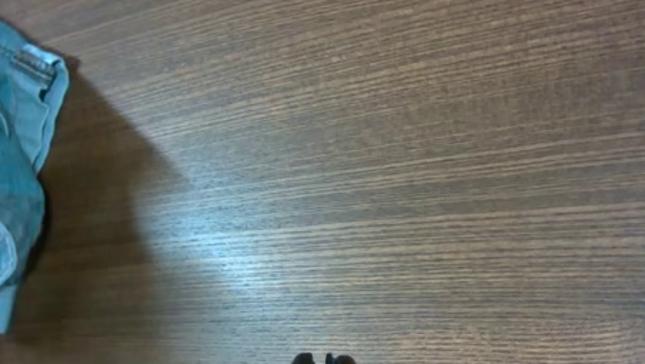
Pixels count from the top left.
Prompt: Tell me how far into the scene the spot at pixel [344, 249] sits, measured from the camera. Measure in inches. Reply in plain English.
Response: The spot at pixel [344, 249] has a depth from the camera of 8.4 inches.

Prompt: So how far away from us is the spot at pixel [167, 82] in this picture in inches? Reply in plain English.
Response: The distance between the lens and the spot at pixel [167, 82] is 10.2 inches.

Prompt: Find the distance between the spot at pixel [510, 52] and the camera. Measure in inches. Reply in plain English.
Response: The spot at pixel [510, 52] is at a depth of 7.8 inches.

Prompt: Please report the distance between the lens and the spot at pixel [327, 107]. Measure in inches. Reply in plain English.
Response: Relative to the camera, the spot at pixel [327, 107] sits at a depth of 8.9 inches.

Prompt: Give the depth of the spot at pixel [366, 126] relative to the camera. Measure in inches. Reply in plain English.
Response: The depth at the spot at pixel [366, 126] is 8.5 inches.

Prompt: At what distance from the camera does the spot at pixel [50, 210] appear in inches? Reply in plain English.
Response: The distance from the camera to the spot at pixel [50, 210] is 11.0 inches.

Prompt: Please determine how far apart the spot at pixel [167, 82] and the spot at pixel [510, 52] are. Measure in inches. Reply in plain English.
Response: The spot at pixel [510, 52] lies at a distance from the spot at pixel [167, 82] of about 6.9 inches.

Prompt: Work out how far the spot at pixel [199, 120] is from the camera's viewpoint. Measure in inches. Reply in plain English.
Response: In this image, the depth of the spot at pixel [199, 120] is roughly 9.8 inches.

